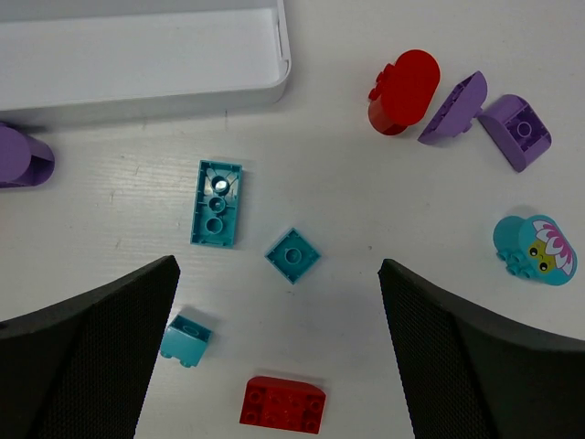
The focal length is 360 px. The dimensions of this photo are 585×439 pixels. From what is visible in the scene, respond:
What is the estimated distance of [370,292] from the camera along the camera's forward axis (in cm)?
30.2

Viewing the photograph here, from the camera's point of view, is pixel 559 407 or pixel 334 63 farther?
pixel 334 63

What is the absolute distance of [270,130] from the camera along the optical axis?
0.29 m

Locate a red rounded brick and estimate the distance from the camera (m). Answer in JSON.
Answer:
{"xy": [405, 90], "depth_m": 0.273}

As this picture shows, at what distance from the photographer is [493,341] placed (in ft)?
0.22

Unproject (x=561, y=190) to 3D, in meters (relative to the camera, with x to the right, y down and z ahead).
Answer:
(0.246, -0.028, 0.322)

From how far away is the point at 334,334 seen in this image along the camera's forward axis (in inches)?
11.75

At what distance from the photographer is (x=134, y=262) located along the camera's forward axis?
0.927 feet

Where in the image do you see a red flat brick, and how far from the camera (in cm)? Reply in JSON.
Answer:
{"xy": [283, 403], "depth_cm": 27.5}

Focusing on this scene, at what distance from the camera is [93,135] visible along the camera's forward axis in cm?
28.0

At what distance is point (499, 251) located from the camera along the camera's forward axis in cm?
31.0

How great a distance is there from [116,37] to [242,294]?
228 mm

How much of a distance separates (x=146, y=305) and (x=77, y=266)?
0.646 feet

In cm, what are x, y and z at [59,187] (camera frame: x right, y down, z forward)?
(-18.1, -2.7, 27.7)

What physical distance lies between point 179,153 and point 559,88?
343mm

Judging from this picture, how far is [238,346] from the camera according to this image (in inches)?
11.42

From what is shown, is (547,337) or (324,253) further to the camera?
(324,253)

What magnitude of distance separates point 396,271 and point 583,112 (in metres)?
0.33

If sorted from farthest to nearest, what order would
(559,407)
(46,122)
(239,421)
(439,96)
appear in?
(439,96) > (239,421) > (46,122) > (559,407)
